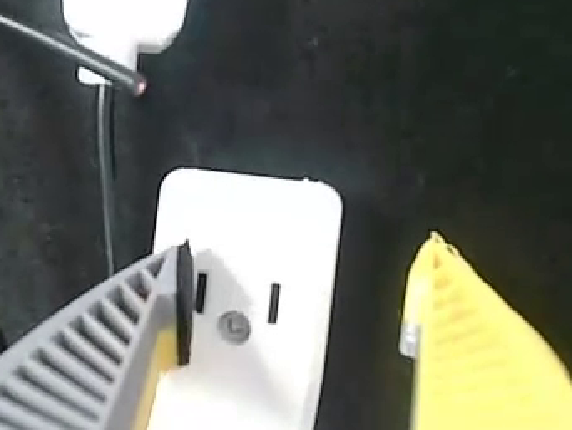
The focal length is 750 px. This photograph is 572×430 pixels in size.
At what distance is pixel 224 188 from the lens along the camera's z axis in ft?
0.426

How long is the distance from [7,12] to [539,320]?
0.115 metres

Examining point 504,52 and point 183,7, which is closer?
point 183,7

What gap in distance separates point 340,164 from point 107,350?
59 millimetres

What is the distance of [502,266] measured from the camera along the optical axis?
14.4 centimetres

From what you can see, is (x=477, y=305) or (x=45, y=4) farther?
(x=45, y=4)

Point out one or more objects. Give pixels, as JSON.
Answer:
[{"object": "empty outlet socket", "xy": [246, 382]}]

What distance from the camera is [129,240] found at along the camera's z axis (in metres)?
0.142

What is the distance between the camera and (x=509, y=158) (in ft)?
0.470

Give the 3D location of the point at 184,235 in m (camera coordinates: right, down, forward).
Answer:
(-0.018, 0.004, 0.131)

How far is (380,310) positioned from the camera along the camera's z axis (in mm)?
144

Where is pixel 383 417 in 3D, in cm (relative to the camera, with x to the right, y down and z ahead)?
(1.8, 3.7, 14.5)

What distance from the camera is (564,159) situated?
0.471 feet

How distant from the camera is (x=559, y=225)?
0.144 meters

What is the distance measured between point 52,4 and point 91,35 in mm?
27

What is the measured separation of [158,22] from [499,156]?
0.223 feet

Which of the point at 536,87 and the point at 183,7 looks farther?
the point at 536,87

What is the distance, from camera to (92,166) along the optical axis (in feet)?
0.462
